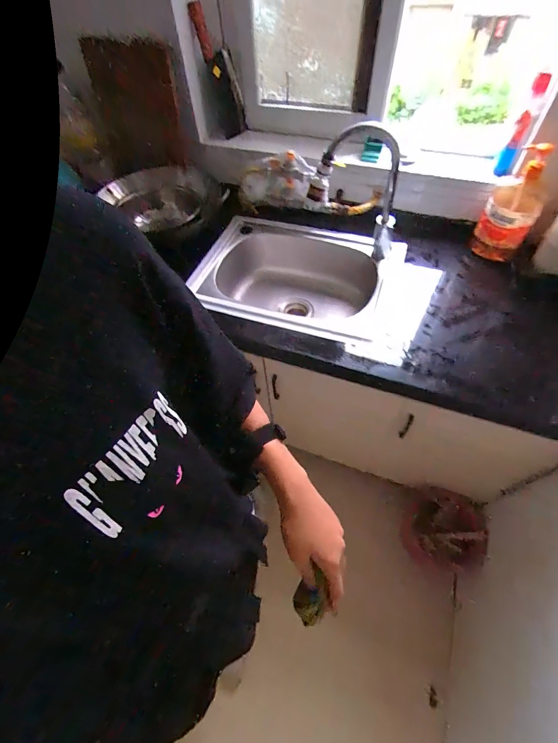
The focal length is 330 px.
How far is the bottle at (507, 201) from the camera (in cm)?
82.8
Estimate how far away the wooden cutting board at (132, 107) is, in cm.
94.2
